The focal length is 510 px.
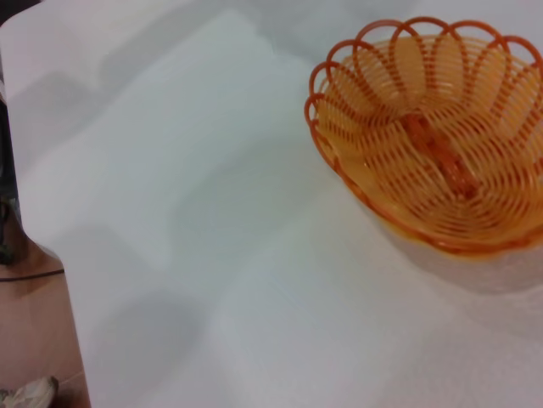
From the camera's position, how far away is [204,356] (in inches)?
11.41

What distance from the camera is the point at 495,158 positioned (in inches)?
11.58

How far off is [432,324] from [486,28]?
0.584ft

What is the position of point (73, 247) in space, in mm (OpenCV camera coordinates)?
(-145, 30, 367)

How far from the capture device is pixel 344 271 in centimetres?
30.3

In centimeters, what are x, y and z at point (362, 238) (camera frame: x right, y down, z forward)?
(5.2, 2.0, 31.5)

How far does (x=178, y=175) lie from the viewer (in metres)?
0.39

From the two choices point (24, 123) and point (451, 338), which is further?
point (24, 123)

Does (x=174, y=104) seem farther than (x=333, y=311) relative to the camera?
Yes

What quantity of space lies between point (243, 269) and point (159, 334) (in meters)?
0.06

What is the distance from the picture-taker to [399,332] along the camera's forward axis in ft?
0.89

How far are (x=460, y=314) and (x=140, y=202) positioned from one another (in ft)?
0.77

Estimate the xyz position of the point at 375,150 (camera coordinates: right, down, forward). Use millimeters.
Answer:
(61, -35, 320)

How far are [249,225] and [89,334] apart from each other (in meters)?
0.12

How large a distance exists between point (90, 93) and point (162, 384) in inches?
12.20

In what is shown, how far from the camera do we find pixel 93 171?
1.365 feet

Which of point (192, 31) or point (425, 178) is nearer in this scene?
point (425, 178)

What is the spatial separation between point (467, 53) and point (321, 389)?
218 millimetres

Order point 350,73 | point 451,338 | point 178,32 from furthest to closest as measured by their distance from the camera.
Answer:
point 178,32 → point 350,73 → point 451,338

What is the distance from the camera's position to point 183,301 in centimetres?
31.6

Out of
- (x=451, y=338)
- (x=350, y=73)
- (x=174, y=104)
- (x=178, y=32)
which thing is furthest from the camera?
(x=178, y=32)

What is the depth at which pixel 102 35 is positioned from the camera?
0.56 m

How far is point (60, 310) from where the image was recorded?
138.4 cm
